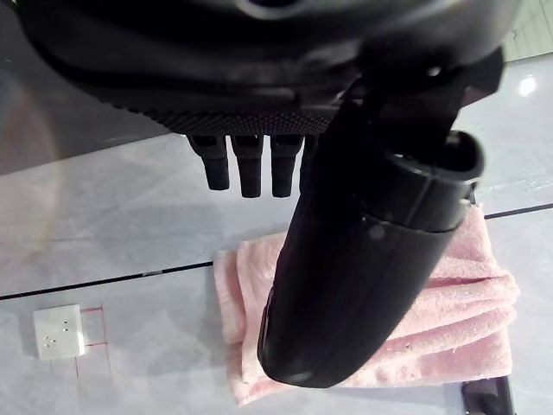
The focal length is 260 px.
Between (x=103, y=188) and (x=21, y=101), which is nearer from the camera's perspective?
(x=21, y=101)

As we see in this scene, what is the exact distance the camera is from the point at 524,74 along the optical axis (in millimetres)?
379

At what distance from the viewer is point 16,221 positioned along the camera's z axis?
1.563 feet

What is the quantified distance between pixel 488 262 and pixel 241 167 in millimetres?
312

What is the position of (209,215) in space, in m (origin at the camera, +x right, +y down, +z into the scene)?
(-0.129, -0.003, 0.423)

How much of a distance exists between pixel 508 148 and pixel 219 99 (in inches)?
18.14

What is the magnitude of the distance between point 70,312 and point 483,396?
24.67 inches

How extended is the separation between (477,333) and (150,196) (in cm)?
49.8

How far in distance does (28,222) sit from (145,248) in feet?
0.800

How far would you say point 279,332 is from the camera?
0.065 meters

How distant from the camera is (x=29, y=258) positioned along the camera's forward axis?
0.465m

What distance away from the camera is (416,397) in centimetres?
35.9

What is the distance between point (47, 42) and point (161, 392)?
1.646ft

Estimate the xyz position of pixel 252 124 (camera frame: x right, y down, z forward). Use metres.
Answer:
(-0.010, -0.027, 0.075)

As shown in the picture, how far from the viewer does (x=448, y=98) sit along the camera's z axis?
0.051 m

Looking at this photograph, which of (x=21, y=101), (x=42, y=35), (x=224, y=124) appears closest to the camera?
(x=42, y=35)

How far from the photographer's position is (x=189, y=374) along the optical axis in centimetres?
40.6

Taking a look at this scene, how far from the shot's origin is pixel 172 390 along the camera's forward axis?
0.408 meters

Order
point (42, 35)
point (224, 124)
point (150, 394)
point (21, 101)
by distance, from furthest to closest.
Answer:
point (150, 394) → point (21, 101) → point (224, 124) → point (42, 35)

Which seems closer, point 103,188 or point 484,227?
point 484,227

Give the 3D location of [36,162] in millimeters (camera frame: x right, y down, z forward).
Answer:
(-446, -98, 459)

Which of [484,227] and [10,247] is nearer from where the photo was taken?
[484,227]

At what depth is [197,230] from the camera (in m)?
0.424
